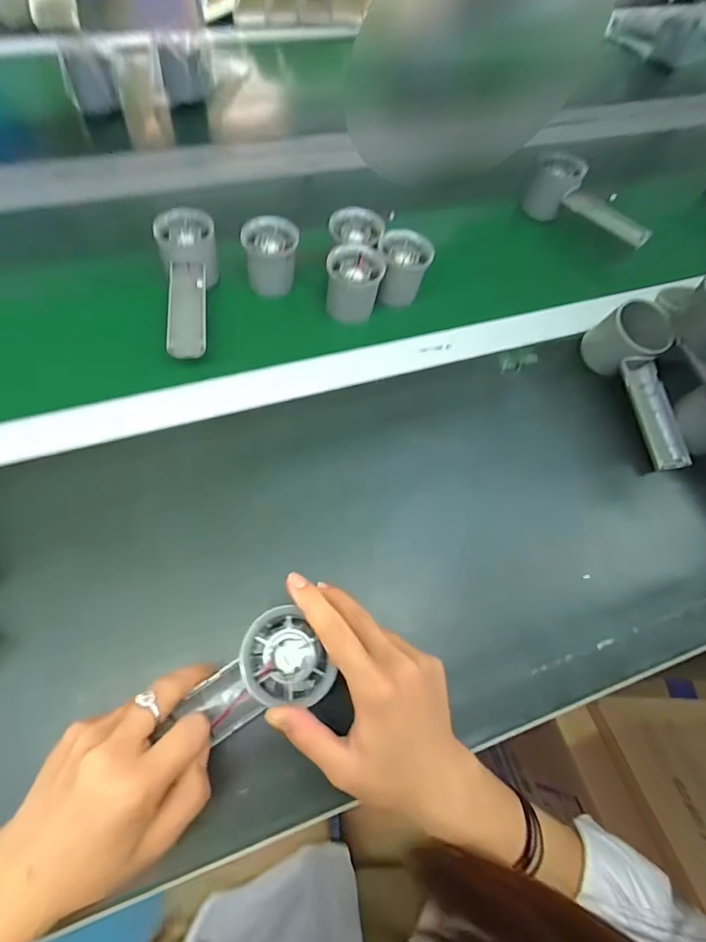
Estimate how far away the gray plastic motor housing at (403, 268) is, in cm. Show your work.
Edges: (406, 229), (406, 307)
Real size ≈ 8.3 cm
Size in pixels = 307 - 229 = 78 px
Focal length ≈ 430 px
Depth = focal length · real size / size in pixels = 430 · 8.3 / 78 = 45.8 cm
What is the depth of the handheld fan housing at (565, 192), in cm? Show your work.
Edges: (523, 196), (651, 233)
Real size ≈ 16.6 cm
Size in pixels = √((651 - 523)² + (233 - 196)²) = 133 px
Depth = focal length · real size / size in pixels = 430 · 16.6 / 133 = 53.7 cm
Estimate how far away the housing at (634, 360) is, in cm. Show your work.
Edges: (596, 324), (690, 466)
Real size ≈ 16.4 cm
Size in pixels = √((690 - 596)² + (466 - 324)²) = 170 px
Depth = focal length · real size / size in pixels = 430 · 16.4 / 170 = 41.5 cm
